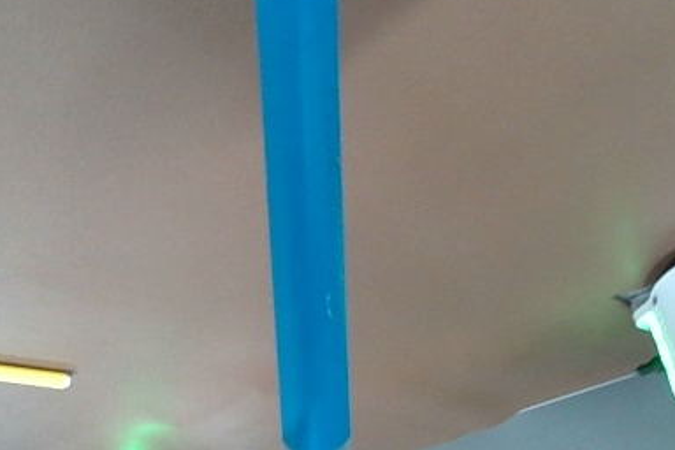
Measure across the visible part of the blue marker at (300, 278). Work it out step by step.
Physical span ≈ 1.4 cm
Edges: (273, 280), (343, 276)
Span in pixels = √((343 − 273)² + (280 − 276)²) = 70 px
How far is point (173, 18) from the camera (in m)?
0.311
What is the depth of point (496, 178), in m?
0.430
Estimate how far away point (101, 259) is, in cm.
48.7
